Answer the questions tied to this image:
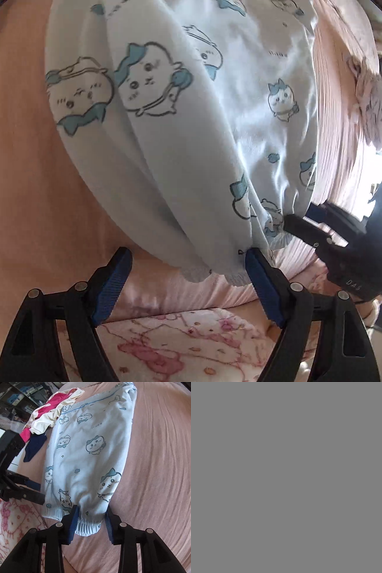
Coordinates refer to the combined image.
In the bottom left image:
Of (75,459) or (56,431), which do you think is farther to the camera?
(56,431)

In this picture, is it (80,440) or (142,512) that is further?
(80,440)

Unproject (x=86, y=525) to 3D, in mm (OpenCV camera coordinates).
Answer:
(-12, 65, 111)

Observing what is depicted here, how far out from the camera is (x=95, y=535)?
114 mm

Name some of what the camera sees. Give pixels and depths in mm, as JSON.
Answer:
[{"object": "navy garment", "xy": [34, 448], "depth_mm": 296}, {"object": "pink bed sheet", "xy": [165, 470], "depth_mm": 88}]

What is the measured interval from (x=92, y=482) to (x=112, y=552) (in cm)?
10.7

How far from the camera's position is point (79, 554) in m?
0.12

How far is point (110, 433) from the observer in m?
0.13

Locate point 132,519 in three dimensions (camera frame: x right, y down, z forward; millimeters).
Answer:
(47, 50, 96)

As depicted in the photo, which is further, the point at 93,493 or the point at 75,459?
the point at 75,459

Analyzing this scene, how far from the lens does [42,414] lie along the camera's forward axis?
0.25 meters

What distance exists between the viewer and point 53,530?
6.4 centimetres

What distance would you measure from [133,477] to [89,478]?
62 mm

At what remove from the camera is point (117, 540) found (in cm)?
6.2

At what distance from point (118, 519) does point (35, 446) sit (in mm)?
380

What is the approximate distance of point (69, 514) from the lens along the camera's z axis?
9.6 centimetres

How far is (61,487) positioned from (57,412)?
1.011 feet

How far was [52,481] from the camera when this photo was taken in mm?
157
